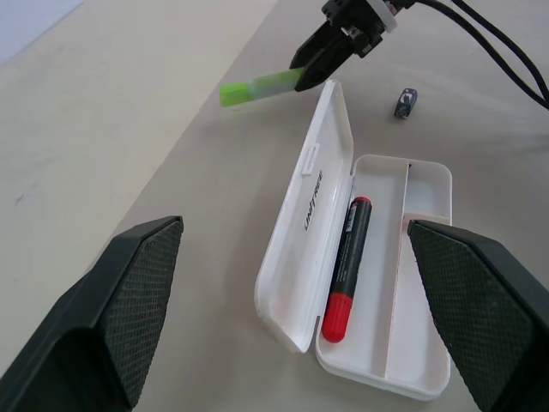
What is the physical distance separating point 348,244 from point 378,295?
4.4 centimetres

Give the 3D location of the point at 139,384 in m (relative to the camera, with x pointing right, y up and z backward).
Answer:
(-0.028, -0.037, -0.069)

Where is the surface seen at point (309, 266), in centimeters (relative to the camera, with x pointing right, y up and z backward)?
(2.3, -4.0, -22.6)

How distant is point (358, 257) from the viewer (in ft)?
0.82

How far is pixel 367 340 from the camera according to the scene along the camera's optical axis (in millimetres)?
231

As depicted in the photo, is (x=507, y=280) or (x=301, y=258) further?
(x=301, y=258)

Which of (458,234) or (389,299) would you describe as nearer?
(458,234)

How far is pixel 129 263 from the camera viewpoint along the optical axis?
0.07 metres

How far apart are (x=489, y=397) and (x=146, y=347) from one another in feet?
0.23

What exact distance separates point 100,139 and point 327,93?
0.31m

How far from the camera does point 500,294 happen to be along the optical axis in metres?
0.06

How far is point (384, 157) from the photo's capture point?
318 mm

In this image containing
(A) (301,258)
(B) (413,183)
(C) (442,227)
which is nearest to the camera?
(C) (442,227)

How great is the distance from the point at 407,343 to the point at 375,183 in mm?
141

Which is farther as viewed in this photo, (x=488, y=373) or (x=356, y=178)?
(x=356, y=178)

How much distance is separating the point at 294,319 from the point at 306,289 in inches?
1.02

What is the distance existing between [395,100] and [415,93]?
2.3cm

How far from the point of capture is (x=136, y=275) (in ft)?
0.22

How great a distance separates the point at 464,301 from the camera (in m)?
0.07

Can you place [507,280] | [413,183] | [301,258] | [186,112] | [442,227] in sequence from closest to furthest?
[507,280] → [442,227] → [301,258] → [413,183] → [186,112]

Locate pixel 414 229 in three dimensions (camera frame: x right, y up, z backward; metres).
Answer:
(0.042, -0.007, -0.100)

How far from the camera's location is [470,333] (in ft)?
0.23

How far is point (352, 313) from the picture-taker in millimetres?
240
